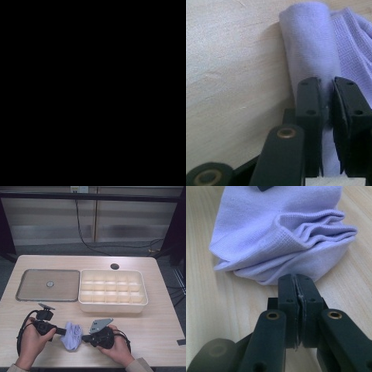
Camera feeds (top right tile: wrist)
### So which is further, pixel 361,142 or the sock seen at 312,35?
sock seen at 312,35

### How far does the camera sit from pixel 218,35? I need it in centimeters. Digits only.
12.8

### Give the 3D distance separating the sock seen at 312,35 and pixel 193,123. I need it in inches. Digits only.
2.9

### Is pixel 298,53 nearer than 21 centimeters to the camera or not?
yep

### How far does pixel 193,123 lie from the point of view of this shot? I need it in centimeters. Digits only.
12.2

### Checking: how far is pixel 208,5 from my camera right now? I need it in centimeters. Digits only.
12.7

